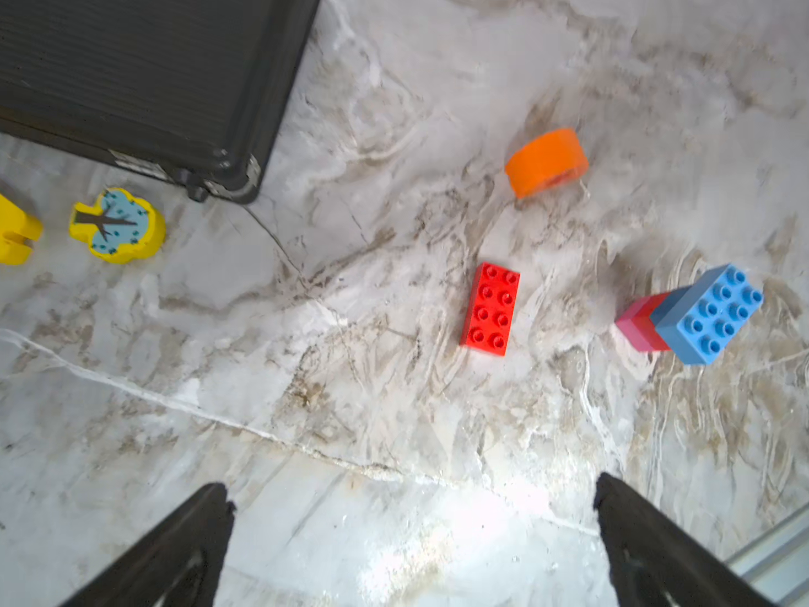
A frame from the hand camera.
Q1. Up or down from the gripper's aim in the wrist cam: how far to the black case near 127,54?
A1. 4.2 inches up

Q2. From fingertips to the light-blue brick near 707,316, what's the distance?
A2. 9.6 inches

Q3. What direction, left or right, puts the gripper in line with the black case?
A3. left

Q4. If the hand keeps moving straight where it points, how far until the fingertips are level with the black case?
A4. 8.3 inches

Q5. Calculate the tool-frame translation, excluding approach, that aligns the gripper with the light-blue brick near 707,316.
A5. 7.5 inches right, 1.4 inches down

